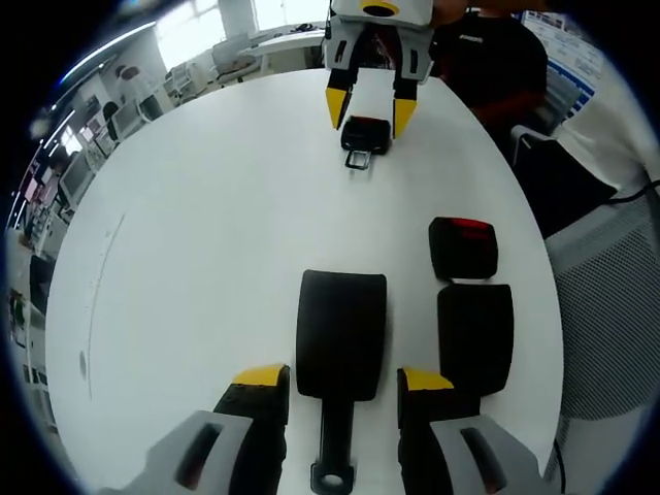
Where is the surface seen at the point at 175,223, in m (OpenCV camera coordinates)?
(-0.170, -0.040, 0.180)

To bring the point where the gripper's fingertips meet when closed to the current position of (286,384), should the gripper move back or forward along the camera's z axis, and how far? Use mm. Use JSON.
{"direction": "back", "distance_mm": 27}

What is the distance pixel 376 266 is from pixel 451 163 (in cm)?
15.6

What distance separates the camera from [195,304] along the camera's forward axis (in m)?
0.146

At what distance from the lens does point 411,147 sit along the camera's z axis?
0.211 metres

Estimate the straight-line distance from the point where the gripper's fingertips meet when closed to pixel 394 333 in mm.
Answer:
42

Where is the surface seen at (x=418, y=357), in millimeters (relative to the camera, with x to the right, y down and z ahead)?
(53, 64, 130)

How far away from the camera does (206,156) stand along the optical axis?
222mm

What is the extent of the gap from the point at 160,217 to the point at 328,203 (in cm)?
19.6

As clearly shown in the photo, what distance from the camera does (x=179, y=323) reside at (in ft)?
0.459

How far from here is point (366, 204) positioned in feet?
0.587

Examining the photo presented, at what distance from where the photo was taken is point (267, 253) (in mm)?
163

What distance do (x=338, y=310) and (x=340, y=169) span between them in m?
0.140

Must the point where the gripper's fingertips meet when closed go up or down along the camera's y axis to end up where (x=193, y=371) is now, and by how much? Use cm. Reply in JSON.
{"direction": "down", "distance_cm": 2.6}

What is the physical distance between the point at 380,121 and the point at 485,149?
15.6 centimetres

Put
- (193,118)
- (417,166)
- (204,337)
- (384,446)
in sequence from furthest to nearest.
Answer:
1. (193,118)
2. (417,166)
3. (204,337)
4. (384,446)

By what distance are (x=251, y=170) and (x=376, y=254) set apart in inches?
6.12

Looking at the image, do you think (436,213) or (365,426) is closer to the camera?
(365,426)

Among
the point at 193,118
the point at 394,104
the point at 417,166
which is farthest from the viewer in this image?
the point at 193,118

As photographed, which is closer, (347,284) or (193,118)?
(347,284)

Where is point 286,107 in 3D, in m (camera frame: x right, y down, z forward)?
(-0.077, -0.228, 0.258)

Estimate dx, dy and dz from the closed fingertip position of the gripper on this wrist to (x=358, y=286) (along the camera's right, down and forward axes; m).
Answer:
(0.008, -0.045, 0.005)

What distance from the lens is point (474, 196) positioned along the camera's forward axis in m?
0.184

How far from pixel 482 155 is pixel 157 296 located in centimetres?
39.7

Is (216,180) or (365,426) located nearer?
(365,426)

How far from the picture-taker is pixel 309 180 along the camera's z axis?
191 mm

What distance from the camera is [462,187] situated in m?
0.188
